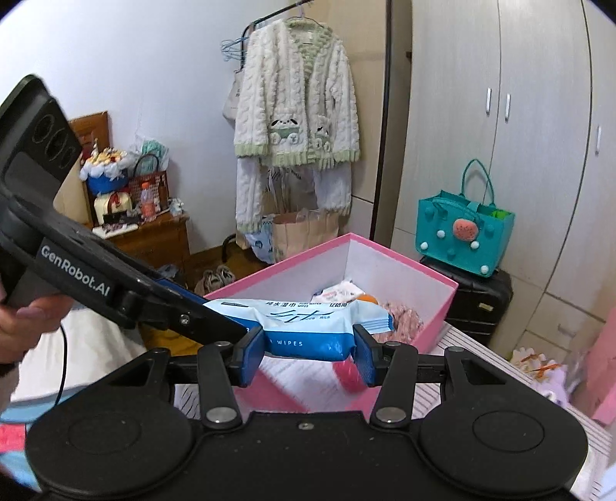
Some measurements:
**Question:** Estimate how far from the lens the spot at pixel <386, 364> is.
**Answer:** 3.9 in

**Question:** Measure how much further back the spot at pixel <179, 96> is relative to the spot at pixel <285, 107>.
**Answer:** 9.5 in

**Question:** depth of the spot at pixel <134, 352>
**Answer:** 32.4 in

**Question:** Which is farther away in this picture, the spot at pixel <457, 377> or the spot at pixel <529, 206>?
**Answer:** the spot at pixel <529, 206>

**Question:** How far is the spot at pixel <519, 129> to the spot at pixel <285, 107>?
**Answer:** 33.6 in

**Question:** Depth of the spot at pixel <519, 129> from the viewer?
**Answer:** 26.4 in

